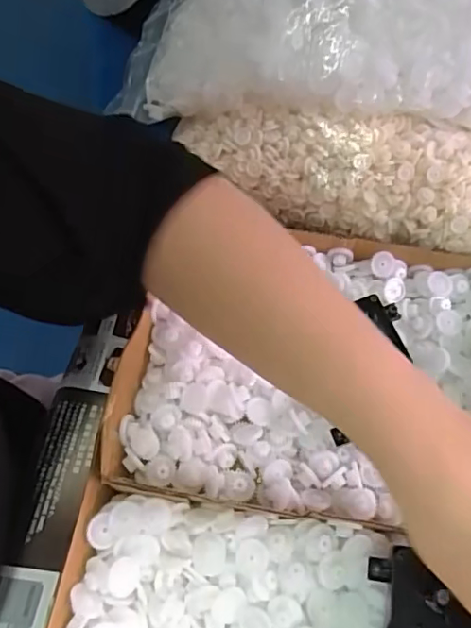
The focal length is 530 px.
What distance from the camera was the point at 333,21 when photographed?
0.36m

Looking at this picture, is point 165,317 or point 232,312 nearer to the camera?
point 232,312

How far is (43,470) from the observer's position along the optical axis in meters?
0.38

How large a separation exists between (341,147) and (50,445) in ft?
0.98

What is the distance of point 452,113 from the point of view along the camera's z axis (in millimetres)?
370

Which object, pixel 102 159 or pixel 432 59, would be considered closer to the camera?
pixel 102 159

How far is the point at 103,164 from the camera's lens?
275mm

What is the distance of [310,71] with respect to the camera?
363 mm

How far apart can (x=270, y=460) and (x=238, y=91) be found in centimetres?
26.6

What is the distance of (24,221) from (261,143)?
0.18 metres

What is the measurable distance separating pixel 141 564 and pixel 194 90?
1.054ft

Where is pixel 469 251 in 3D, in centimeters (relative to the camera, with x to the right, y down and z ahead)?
(17.9, -4.8, 39.0)

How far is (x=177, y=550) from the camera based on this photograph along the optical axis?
0.33 m

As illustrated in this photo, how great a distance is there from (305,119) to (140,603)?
34.3 cm

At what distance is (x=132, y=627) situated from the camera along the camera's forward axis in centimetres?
32.2

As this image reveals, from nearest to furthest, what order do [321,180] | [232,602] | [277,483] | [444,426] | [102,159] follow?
[444,426]
[102,159]
[232,602]
[277,483]
[321,180]

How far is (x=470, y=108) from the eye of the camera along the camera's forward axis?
36.7 centimetres

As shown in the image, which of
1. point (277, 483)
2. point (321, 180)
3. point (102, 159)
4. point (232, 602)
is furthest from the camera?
point (321, 180)

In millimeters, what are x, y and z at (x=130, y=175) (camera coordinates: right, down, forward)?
(-53, -72, 276)

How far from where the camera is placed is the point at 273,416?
380 millimetres

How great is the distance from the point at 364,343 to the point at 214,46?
265 millimetres

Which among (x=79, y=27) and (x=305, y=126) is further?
(x=79, y=27)

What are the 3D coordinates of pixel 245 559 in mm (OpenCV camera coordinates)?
(7, 150, 329)
